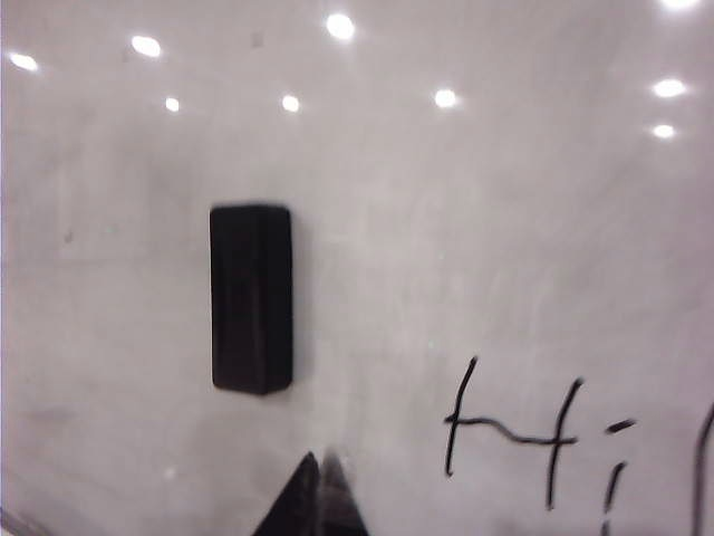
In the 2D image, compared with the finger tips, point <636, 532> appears lower.
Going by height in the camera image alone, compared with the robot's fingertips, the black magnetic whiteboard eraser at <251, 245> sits higher.
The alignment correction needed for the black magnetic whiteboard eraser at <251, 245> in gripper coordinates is 7 cm left and 7 cm down.
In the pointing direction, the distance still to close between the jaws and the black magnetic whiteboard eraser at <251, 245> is 22 cm.
